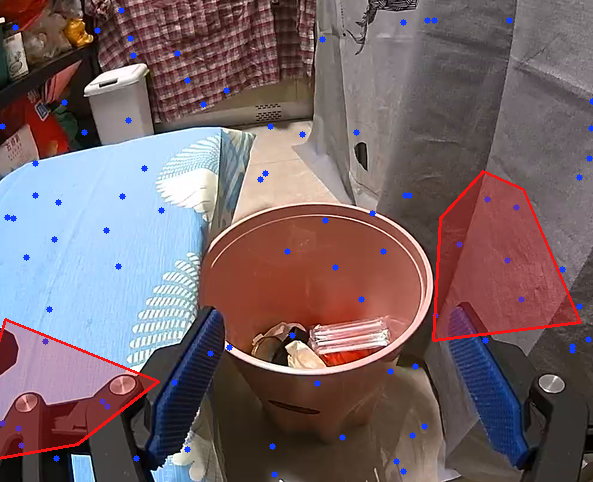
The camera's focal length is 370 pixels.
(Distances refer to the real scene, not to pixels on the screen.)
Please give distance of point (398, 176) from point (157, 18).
Approx. 1128mm.

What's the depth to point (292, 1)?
Approx. 1082mm.

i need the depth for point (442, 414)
Approx. 472mm.

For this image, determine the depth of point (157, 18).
Approx. 1058mm.

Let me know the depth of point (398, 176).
Approx. 434mm.

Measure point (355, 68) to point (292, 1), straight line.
Approx. 707mm.

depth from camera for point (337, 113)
Approx. 943mm.

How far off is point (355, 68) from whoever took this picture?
Approx. 614mm.

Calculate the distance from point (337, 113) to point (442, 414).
Approx. 773mm.

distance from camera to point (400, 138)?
Approx. 411mm.

